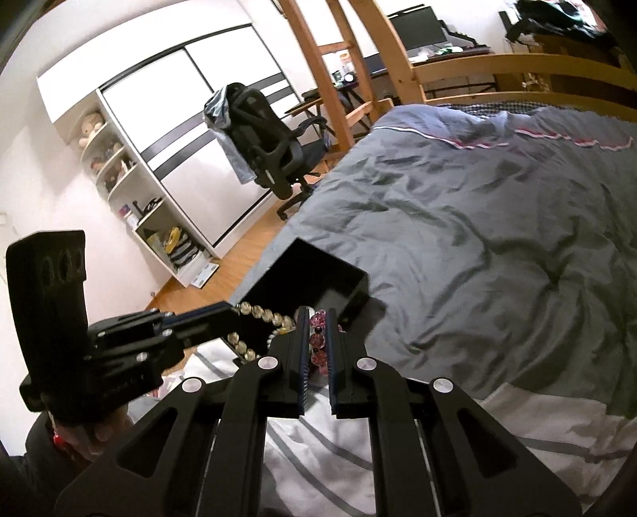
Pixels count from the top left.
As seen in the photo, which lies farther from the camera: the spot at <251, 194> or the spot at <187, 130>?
the spot at <251, 194>

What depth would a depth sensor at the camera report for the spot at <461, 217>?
~32 cm

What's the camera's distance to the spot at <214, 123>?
~120 cm

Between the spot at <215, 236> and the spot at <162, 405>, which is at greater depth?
the spot at <215, 236>

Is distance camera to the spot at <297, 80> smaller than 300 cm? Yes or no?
yes

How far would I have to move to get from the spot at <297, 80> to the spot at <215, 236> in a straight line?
~192 cm

